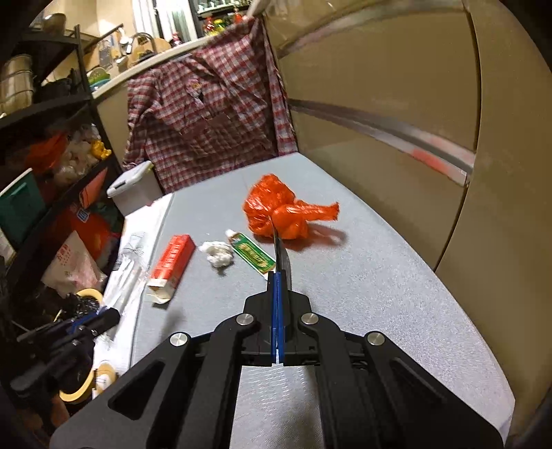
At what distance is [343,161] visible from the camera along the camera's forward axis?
397 millimetres

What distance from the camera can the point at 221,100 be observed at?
0.69 meters

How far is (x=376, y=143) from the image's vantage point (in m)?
0.27

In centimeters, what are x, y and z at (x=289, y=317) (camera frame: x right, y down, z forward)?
(0.5, 3.7, 8.0)

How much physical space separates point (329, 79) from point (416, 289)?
0.37 metres

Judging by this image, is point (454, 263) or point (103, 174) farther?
point (103, 174)

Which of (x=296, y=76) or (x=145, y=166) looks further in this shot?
(x=145, y=166)

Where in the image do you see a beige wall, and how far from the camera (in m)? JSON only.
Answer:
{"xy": [391, 184], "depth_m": 0.272}

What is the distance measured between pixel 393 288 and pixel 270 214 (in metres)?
0.18

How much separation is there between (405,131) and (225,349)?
0.27m

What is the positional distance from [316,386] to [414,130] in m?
0.28

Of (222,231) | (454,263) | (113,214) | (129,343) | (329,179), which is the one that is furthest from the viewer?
(113,214)

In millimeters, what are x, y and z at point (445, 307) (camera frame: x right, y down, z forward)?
(185, 89, 163)

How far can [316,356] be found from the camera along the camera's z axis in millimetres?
64

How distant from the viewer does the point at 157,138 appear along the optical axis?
83.9 centimetres

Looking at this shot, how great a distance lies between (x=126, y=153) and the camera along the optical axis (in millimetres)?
799

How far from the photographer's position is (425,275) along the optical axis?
0.662ft

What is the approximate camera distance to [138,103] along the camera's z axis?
27.15 inches
